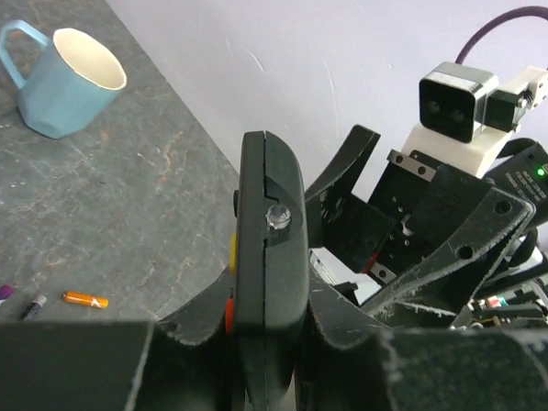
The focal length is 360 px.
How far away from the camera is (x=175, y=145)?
64.8 centimetres

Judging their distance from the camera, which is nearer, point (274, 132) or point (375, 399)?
point (375, 399)

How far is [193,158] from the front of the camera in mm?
670

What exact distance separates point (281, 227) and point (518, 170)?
26.7 cm

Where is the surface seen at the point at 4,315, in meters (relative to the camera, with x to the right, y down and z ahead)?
(-0.232, 0.094, 0.305)

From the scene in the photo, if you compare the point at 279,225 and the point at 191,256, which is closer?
the point at 279,225

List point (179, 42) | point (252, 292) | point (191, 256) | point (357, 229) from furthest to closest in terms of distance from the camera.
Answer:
point (179, 42)
point (191, 256)
point (357, 229)
point (252, 292)

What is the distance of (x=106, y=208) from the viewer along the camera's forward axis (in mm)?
450

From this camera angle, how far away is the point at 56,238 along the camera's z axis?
1.240 ft

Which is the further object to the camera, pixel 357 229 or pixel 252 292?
pixel 357 229

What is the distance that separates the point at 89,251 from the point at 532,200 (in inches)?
16.63

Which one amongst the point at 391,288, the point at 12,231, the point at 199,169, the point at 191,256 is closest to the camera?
the point at 391,288

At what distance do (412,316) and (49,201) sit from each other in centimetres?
38.4

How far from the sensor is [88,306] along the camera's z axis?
0.366 metres

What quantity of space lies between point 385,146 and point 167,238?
1.537ft

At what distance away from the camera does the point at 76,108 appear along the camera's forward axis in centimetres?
40.2

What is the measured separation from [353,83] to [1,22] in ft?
1.843

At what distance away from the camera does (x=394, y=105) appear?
698mm

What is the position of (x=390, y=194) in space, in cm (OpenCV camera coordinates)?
(8.9, -0.9, 27.5)

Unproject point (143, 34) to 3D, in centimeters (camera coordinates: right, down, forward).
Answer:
(-27.6, -36.2, 76.3)

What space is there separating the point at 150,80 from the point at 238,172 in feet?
0.842

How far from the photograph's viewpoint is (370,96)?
703 mm

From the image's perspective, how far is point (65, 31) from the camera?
0.388 m
